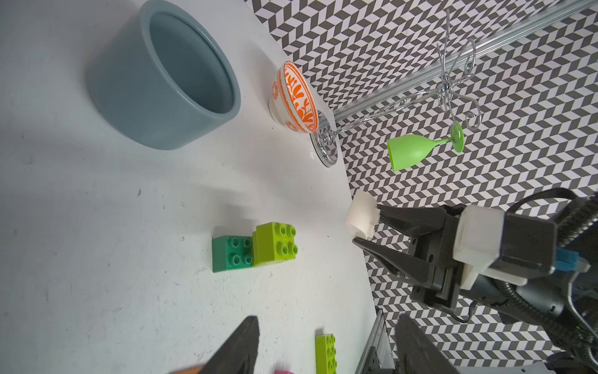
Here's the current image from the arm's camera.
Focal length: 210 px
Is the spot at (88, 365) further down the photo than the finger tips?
yes
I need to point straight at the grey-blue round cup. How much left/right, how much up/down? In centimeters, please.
9.9 cm left, 9.0 cm up
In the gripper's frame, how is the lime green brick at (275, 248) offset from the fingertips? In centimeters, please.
4.2 cm left, 4.4 cm down, 10.1 cm forward
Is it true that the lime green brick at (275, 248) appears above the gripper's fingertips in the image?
yes
